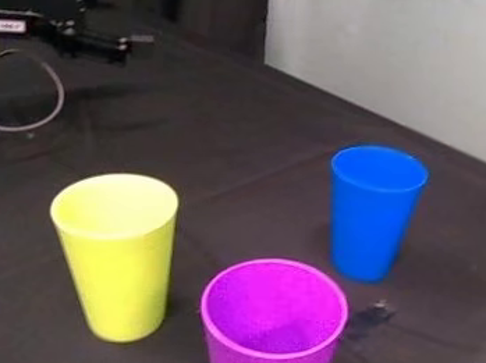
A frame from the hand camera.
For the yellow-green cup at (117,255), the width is 2.2in.
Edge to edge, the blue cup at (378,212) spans 2.1in.
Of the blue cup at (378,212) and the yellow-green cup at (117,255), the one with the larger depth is the blue cup.
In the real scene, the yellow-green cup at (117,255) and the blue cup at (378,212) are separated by 6.3in, point to point.
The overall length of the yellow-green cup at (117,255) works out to 3.7in.
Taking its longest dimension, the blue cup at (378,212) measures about 3.8in.
